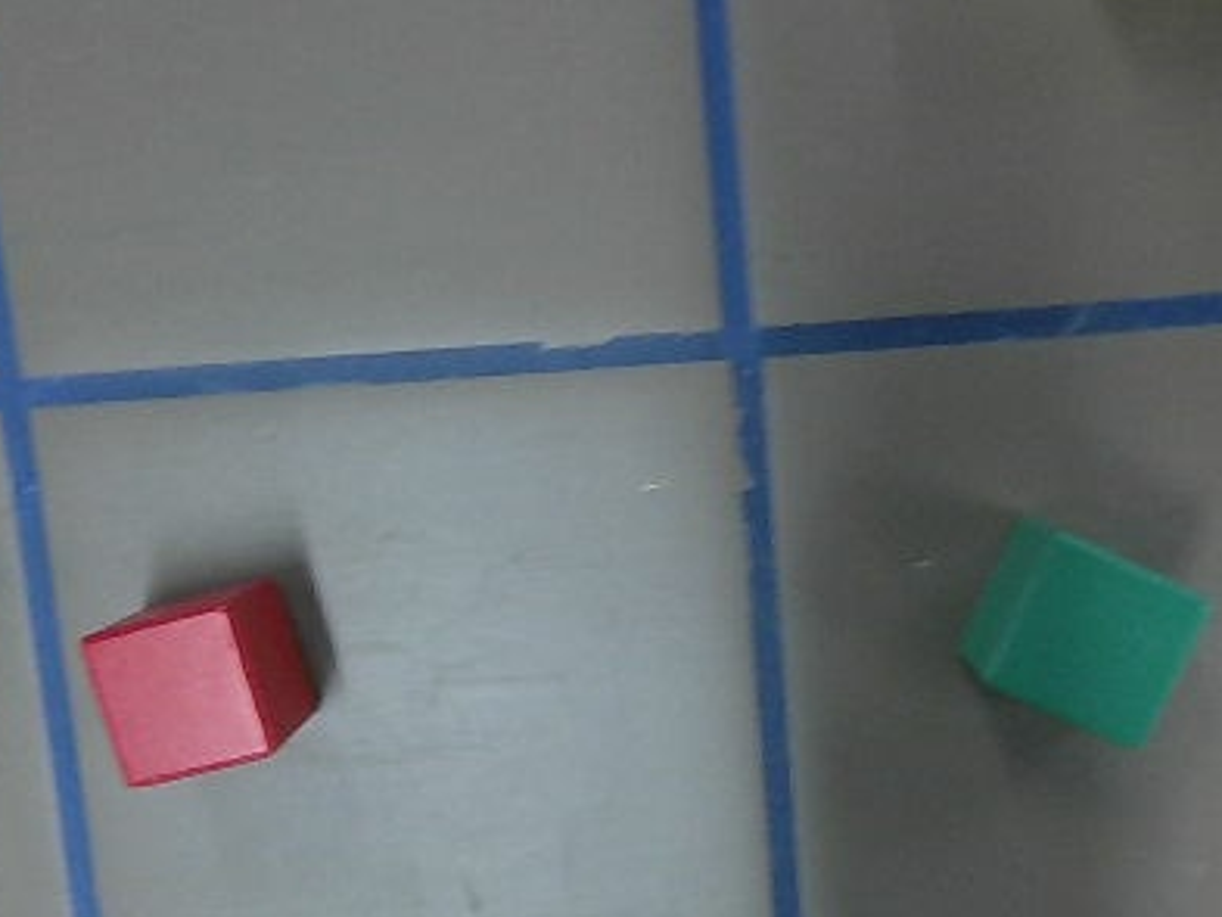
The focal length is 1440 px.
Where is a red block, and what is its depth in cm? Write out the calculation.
Pixel: (203, 679)
Opposite edges: (102, 716), (301, 653)
Apparent size = sqrt((301 - 102)^2 + (716 - 653)^2) = 209 px
True size ≈ 6.4 cm
Depth = focal length * true size / apparent size = 1440 * 6.4 / 209 = 44.1 cm
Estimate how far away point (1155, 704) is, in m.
0.408
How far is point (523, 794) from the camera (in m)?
0.481
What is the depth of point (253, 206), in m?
0.455
